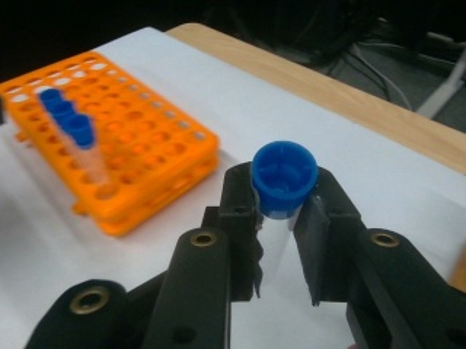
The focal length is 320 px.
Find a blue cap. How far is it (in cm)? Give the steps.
Location: (284, 166)
Opposite edges: (283, 141), (283, 218)
Apparent size = 218 - 141 = 77 px
True size ~ 2.2 cm
Distance = focal length * true size / apparent size = 320 * 2.2 / 77 = 9.1 cm
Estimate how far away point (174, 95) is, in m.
0.416
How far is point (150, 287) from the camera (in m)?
0.066
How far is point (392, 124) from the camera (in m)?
0.407
